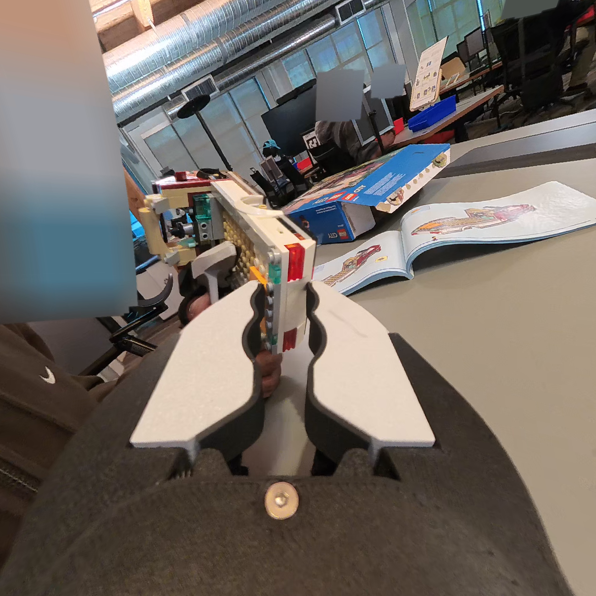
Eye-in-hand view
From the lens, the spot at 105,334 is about sixty-six centimetres away.
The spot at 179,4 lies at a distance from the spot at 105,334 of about five hundred twenty-one centimetres.
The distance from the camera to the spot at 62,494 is five centimetres.
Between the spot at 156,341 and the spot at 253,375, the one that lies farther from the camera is the spot at 156,341.
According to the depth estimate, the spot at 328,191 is fifty-six centimetres from the camera.
